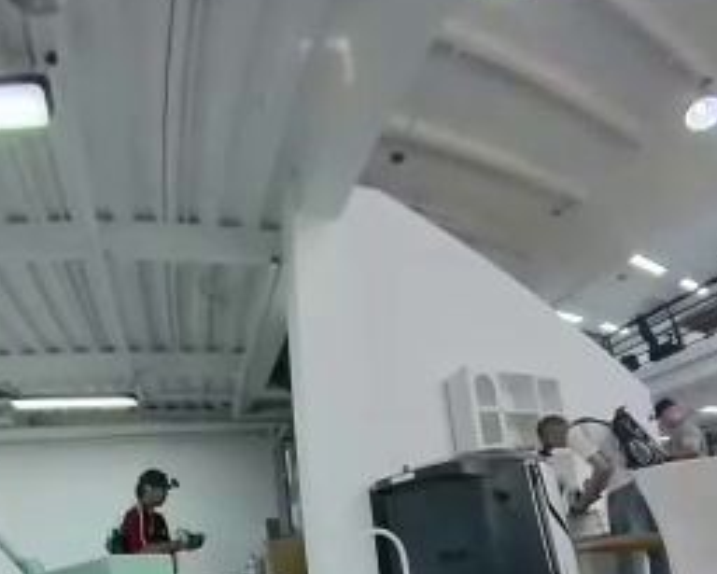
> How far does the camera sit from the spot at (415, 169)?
595.6 cm
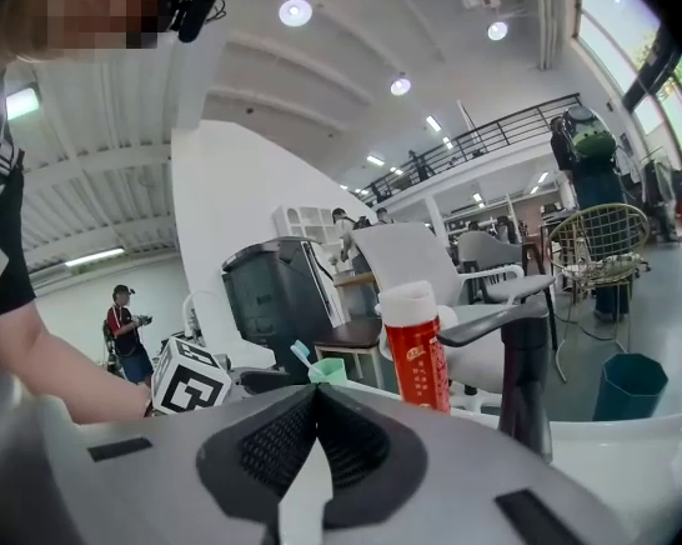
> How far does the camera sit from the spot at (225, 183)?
207.3 cm
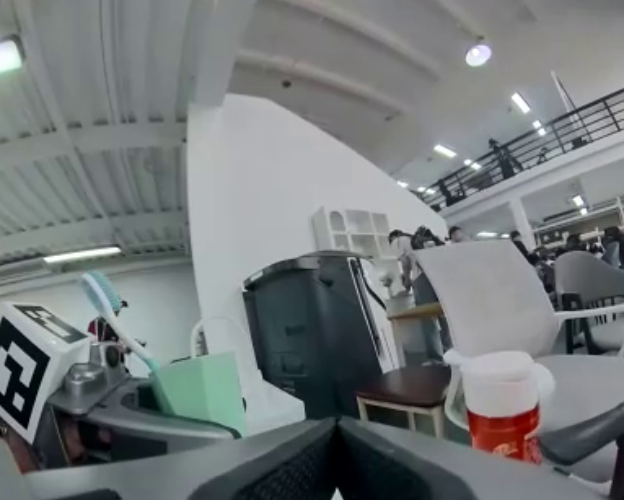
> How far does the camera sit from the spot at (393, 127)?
624.0 cm
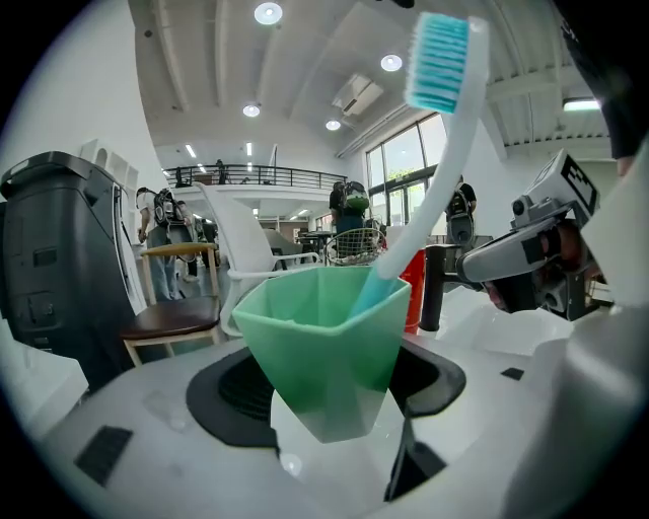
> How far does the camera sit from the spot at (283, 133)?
458.3 cm
